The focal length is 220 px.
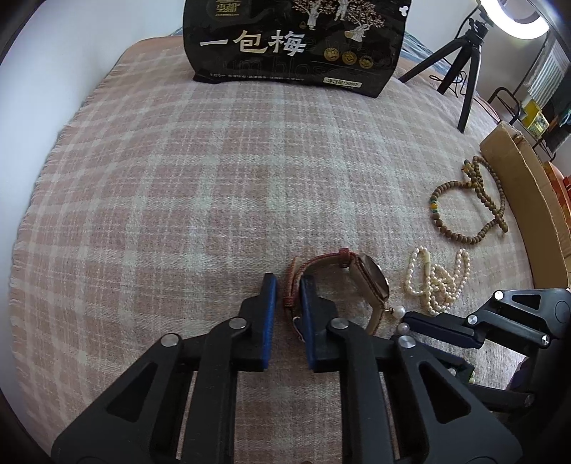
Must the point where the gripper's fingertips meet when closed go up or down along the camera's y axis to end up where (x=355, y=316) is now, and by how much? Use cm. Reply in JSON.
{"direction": "down", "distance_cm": 2.1}

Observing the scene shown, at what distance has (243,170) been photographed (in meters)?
0.154

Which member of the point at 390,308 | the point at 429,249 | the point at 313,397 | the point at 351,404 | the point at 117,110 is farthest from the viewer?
the point at 117,110

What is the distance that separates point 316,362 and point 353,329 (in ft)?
0.063

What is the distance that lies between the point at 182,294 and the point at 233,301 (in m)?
0.031

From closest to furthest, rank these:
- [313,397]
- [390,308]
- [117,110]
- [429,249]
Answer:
[313,397] → [390,308] → [429,249] → [117,110]

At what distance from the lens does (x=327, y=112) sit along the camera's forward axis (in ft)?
0.638

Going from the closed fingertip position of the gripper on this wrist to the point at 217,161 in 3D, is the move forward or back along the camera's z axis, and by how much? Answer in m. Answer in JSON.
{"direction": "forward", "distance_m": 0.024}

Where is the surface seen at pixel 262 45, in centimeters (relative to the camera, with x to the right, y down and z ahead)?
(-2.5, -18.9, 17.4)

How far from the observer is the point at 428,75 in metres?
0.326

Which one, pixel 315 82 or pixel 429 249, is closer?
pixel 429 249

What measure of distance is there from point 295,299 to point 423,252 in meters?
0.105

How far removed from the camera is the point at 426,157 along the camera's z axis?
0.622 ft

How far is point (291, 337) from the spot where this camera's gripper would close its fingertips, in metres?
0.034

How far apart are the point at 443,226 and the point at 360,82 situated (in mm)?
184

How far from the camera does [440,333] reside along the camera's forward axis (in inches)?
3.89

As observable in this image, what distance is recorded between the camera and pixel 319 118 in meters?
0.189

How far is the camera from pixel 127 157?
0.148 meters

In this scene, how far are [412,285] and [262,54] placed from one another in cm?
25.8

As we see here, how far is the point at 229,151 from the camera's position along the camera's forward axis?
160 millimetres

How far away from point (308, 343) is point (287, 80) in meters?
0.252

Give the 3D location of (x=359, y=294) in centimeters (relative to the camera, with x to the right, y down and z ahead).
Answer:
(4.5, 4.4, 12.7)

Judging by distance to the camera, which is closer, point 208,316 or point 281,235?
point 208,316

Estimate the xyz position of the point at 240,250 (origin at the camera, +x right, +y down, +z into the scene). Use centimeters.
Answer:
(-2.7, 1.5, 12.9)

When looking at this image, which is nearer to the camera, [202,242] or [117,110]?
[202,242]

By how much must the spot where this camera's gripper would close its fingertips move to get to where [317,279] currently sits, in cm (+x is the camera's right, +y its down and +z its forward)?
(1.9, -0.2, -0.3)

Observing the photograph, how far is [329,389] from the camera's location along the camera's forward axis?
101 millimetres
